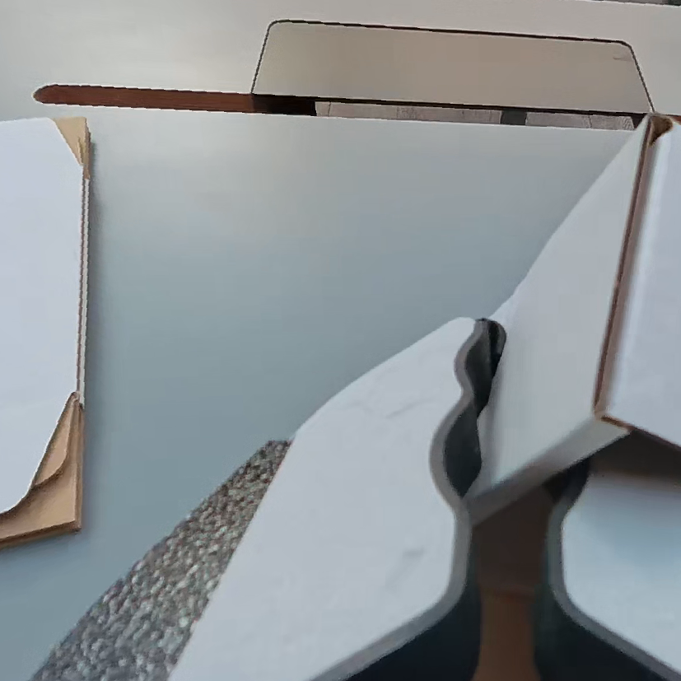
* **the grey table at x=273, y=239 ↔ the point at x=495, y=152 distance:** 0.142m
* **estimated depth of the grey table at x=273, y=239:** 0.356m
* **camera-to-point at x=99, y=344 distance:** 0.321m
* **camera range to the point at x=520, y=60:** 0.457m
* **depth at the point at x=495, y=152:** 0.392m
* **depth order the point at x=21, y=647 vs the point at x=461, y=4 - farther:** the point at x=461, y=4
